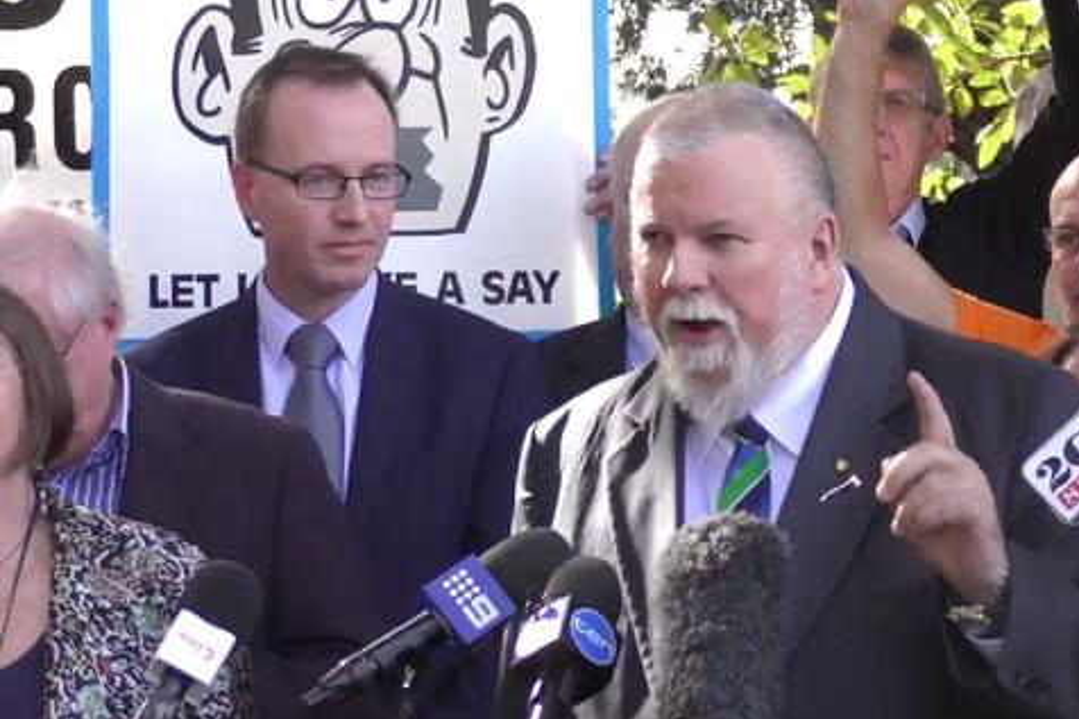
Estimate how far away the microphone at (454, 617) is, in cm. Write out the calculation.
Opposite edges: (311, 706), (549, 528)
Real size parallel to the image plane ~ 39.9 cm
Apparent size = sqrt((549 - 311)**2 + (706 - 528)**2) = 297 px
Focal length ~ 5230 px
Distance = focal length * real size / apparent size = 5230 * 39.9 / 297 = 702.6 cm
